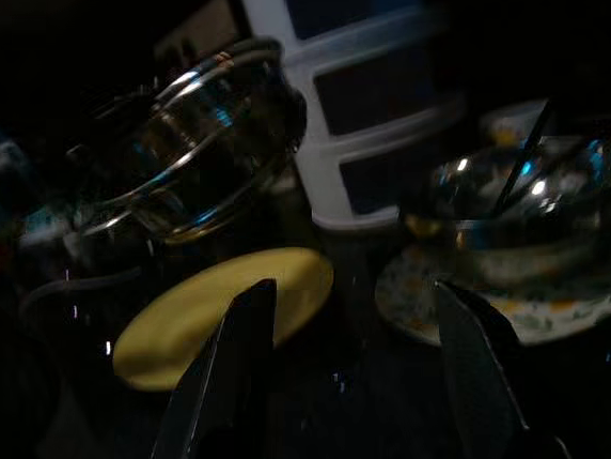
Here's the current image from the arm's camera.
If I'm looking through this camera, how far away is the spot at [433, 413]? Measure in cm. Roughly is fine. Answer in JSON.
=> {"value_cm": 24}
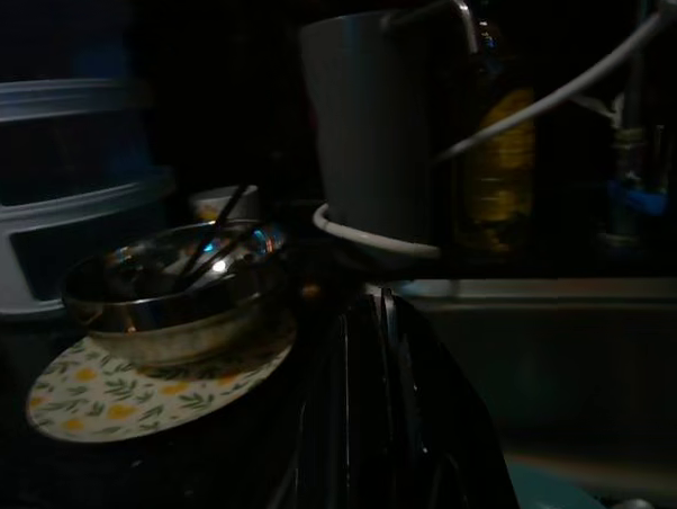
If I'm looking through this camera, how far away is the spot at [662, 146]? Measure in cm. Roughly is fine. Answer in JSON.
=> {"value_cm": 36}
